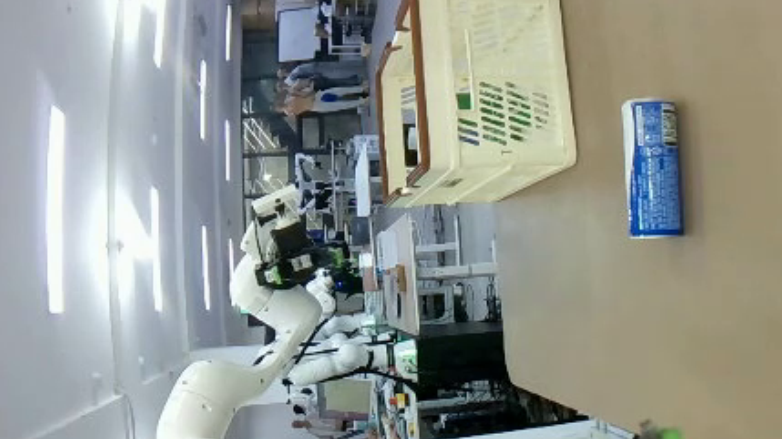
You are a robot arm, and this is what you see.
Looking at the blue can at (655, 164), how wide is it?
[A] 53 mm
[B] 199 mm
[C] 387 mm
[D] 103 mm
=> A
Roughly how long would you say the blue can at (655, 164) is?
[A] 280 mm
[B] 90 mm
[C] 192 mm
[D] 132 mm
=> D
So how far away from us is the blue can at (655, 164) in this picture?
[A] 1152 mm
[B] 2237 mm
[C] 4342 mm
[D] 594 mm
=> D
